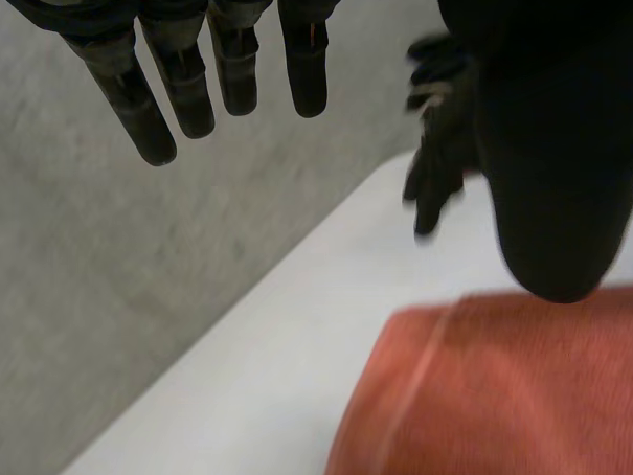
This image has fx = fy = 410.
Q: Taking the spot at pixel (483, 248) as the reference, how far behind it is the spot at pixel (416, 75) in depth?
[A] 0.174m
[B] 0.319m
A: A
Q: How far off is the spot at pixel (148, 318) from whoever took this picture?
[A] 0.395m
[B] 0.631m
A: B
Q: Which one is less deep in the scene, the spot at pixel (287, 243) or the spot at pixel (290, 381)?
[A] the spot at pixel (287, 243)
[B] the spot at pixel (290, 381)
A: B
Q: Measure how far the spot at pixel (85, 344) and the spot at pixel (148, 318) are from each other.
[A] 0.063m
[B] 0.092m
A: B
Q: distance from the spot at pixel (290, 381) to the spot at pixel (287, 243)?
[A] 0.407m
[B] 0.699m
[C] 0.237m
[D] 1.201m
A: A
